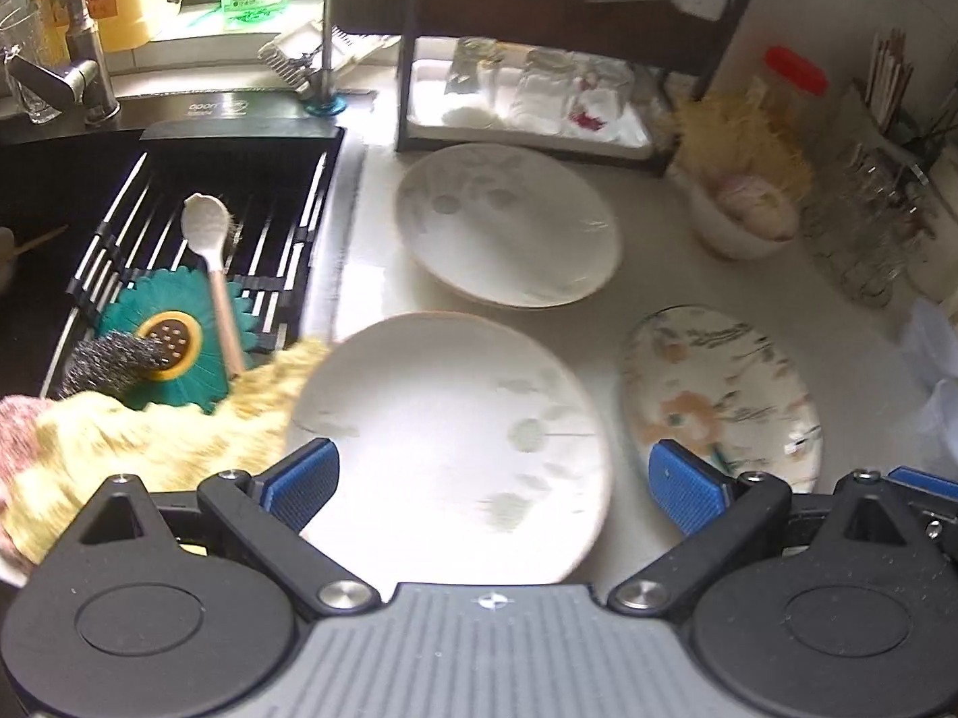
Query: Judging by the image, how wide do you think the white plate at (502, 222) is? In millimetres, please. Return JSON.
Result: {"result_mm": 182}
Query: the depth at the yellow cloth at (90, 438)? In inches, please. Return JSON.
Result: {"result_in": 9.2}
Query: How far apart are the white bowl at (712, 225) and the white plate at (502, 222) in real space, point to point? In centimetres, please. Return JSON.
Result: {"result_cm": 19.4}
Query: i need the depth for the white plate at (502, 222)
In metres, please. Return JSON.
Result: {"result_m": 0.430}
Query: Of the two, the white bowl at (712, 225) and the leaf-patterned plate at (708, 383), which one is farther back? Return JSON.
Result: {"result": "white bowl"}
